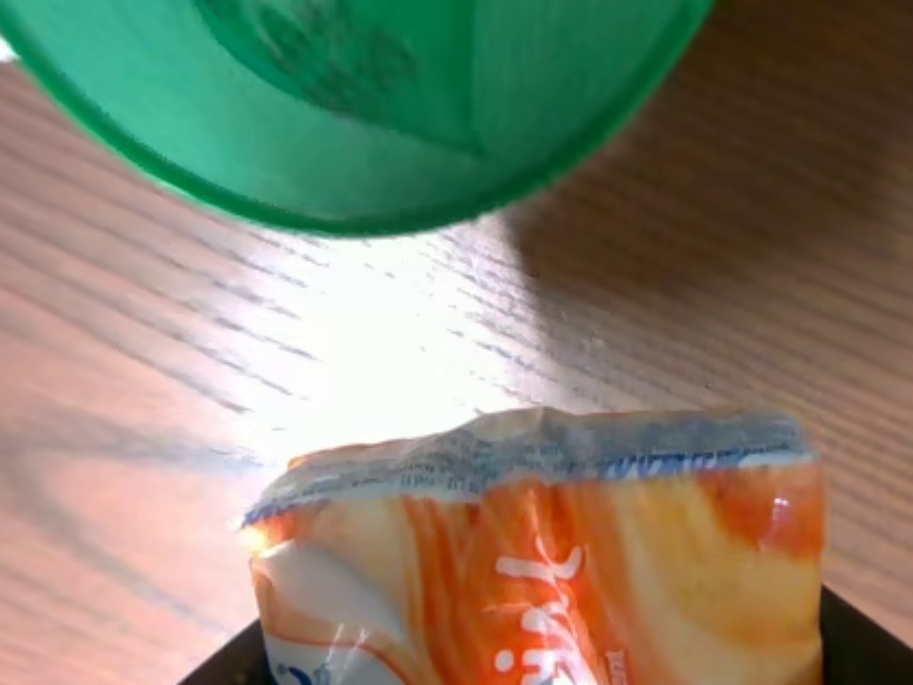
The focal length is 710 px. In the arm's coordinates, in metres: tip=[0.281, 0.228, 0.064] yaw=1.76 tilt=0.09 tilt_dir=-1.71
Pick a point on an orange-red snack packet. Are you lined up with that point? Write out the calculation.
Orange-red snack packet: at (536, 569)
Where the gripper would land: (563, 404)
Error right in the image ≈ 0.002 m
Error up in the image ≈ 0.027 m (as if seen from straight overhead; perspective puts the point's pixel below the landing spot)
Image right, in the arm's axes = (cos(yaw), sin(yaw)) = (cos(1.76), sin(1.76)) = (-0.188, 0.982)
Image up, in the arm's axes = (-sin(yaw), cos(yaw)) = (-0.982, -0.188)
Move = error right × image right + error up × image up = 0.002 × (-0.188, 0.982) + 0.027 × (-0.982, -0.188) = (-0.027, -0.003) m
New position = tip + move = (0.281, 0.228) + (-0.027, -0.003) = (0.254, 0.225) m
Distance to move = √((-0.027)² + (-0.003)²) = 0.027 m
Lined up (within 0.02 m)? 0.027 ≥ 0.02, so no
